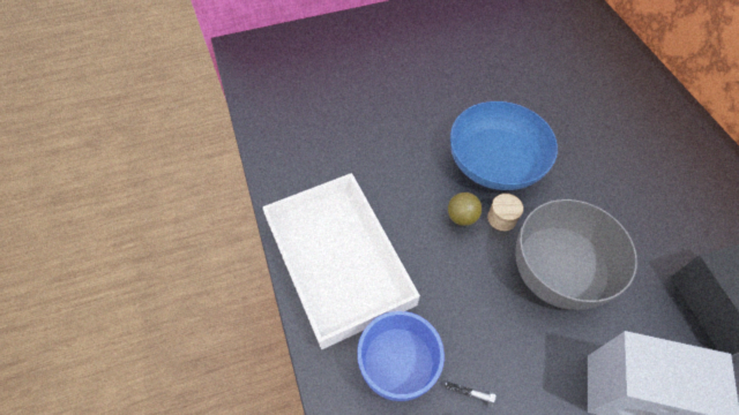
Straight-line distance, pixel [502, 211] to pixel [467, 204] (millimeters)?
49 millimeters.
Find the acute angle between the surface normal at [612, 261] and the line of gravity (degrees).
69 degrees.
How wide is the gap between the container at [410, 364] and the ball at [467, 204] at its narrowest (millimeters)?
143 millimeters.
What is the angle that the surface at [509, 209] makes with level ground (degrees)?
0 degrees.
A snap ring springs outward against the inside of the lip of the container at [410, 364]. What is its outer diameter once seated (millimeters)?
83 millimeters.
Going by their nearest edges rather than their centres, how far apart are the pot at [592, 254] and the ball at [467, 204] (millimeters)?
52 millimeters.
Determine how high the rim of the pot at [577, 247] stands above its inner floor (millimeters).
51 millimeters.
